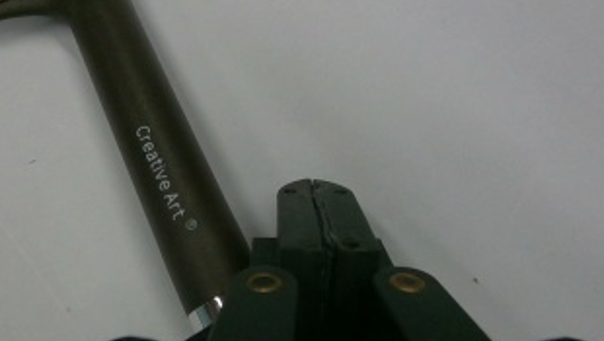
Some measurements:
The spot at pixel (445, 22) is farther from the camera than the spot at pixel (264, 182) by 1.0 in.
From the viewpoint of this photo, the spot at pixel (301, 149) is 4.8 in away.
Of the spot at pixel (199, 225) and the spot at pixel (525, 129), the camera is farther from the spot at pixel (525, 129).
From the spot at pixel (445, 22) to the spot at pixel (22, 168) it is 5.4 in.
As the crow flies, the spot at pixel (199, 225) to the spot at pixel (264, 182) is 1.5 in.
Measured point to point, the spot at pixel (301, 149) and the spot at pixel (525, 129) are 2.7 in apart.
